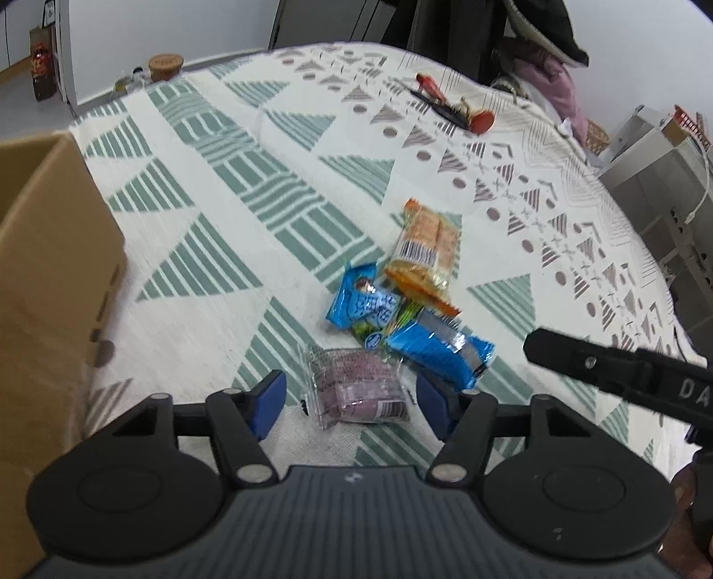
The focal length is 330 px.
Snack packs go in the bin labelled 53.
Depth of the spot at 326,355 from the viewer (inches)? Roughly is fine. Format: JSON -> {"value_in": 7}
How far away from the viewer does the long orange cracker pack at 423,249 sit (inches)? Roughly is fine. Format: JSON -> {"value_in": 8}
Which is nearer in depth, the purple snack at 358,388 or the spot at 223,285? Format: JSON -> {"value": "purple snack at 358,388"}
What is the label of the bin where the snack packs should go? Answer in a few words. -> Bin 53
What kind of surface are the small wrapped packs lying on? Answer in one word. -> Tablecloth
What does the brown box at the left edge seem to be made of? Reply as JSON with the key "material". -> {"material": "cardboard"}
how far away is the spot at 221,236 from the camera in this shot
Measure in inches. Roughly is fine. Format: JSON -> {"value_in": 8}
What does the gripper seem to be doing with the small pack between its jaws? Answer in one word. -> Grasping
